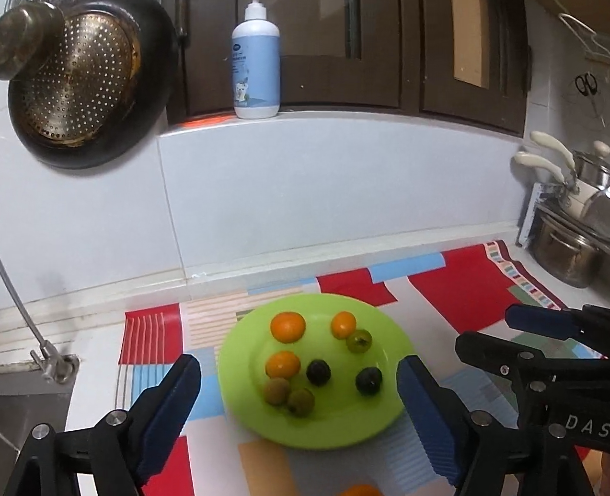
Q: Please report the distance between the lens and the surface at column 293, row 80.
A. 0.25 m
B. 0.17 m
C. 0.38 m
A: C. 0.38 m
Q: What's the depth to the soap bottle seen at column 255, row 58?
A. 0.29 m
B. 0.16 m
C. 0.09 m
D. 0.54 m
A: A. 0.29 m
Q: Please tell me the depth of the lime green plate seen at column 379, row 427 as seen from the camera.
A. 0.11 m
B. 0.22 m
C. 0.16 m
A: B. 0.22 m
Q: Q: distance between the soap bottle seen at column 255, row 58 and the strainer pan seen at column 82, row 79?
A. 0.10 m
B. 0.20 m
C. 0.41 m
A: B. 0.20 m
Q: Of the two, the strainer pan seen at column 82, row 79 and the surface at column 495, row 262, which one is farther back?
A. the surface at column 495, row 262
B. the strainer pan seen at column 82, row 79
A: A. the surface at column 495, row 262
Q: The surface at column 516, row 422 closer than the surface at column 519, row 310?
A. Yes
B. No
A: B. No
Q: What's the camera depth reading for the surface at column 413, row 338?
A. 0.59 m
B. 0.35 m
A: B. 0.35 m
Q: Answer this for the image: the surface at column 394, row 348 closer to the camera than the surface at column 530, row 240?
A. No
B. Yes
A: B. Yes
